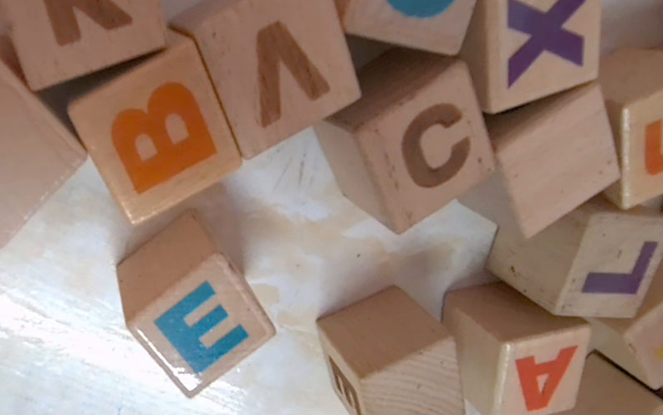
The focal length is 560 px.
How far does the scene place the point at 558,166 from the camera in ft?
0.53

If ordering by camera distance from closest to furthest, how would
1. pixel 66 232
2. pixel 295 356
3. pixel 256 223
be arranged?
pixel 66 232
pixel 256 223
pixel 295 356

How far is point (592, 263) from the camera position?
0.18m

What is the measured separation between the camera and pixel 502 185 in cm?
15.9

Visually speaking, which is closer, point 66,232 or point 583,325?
point 66,232

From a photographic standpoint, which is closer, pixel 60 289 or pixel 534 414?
pixel 60 289

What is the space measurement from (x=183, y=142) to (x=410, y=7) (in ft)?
0.18

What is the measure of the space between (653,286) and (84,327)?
0.17 meters

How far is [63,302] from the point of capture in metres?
0.15

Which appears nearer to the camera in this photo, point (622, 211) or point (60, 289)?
point (60, 289)

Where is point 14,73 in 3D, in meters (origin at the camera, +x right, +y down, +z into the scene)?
(-0.062, -0.025, 0.099)

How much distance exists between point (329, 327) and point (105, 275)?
0.235 ft

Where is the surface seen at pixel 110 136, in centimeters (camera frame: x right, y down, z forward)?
(-4.6, -1.4, 11.0)

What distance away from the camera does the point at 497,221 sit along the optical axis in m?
0.17

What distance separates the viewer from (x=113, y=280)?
151 mm

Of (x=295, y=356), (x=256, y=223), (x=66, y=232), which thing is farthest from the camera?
(x=295, y=356)

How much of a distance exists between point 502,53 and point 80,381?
0.457ft

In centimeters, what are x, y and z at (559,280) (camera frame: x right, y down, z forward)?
(5.9, 2.0, 17.9)

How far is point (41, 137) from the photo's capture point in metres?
0.10

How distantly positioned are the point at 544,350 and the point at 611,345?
0.122ft

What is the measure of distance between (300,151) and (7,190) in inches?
3.25

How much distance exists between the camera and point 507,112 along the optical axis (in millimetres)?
160

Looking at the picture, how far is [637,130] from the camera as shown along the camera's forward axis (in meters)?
0.17
